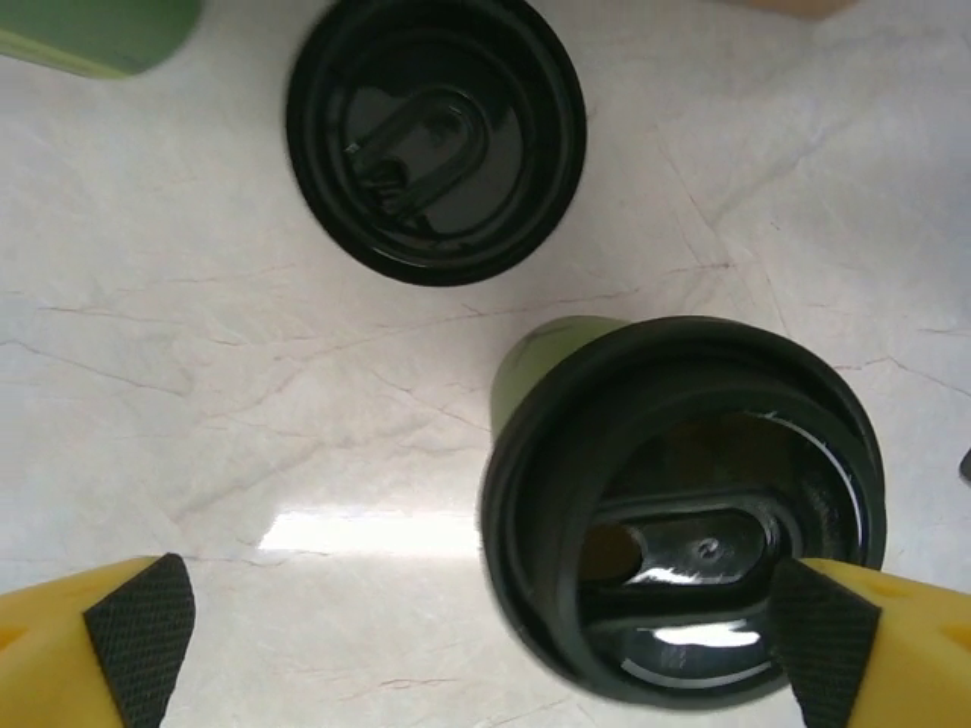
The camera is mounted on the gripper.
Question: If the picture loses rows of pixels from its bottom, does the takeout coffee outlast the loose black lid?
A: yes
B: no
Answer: B: no

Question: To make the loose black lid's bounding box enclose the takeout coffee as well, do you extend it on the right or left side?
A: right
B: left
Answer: A: right

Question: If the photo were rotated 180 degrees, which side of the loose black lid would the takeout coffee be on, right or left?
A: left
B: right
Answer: A: left

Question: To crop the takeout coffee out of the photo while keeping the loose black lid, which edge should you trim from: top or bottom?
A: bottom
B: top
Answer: A: bottom

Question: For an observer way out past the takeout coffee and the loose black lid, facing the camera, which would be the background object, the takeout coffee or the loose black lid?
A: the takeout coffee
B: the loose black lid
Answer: A: the takeout coffee

